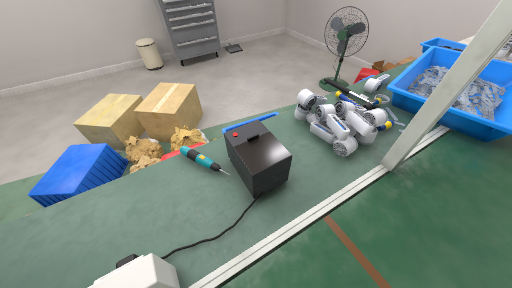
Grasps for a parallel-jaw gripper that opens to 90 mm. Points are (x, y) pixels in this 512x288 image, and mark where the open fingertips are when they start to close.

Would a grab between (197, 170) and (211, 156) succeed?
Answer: Yes

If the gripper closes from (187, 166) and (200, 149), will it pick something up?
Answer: Yes

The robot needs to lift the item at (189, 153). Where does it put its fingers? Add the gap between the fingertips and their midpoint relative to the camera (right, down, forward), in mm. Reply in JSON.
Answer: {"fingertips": [[189, 165], [208, 156]], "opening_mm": 70, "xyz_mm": [-195, 59, 649]}

